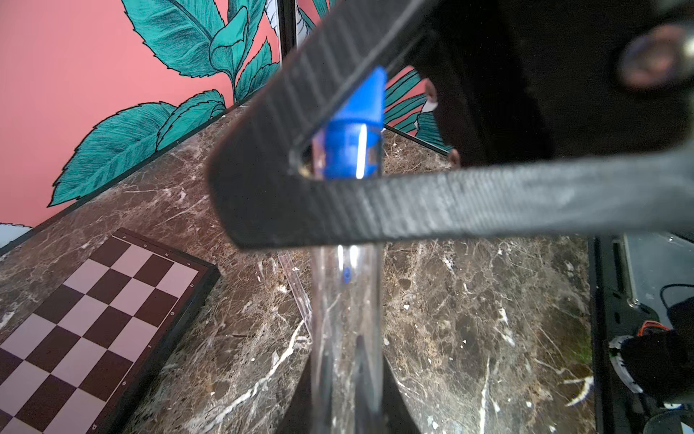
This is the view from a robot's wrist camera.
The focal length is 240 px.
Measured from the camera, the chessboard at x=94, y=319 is 258 mm away.
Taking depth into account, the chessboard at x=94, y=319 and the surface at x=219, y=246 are 141 mm apart.
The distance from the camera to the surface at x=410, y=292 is 340 mm.
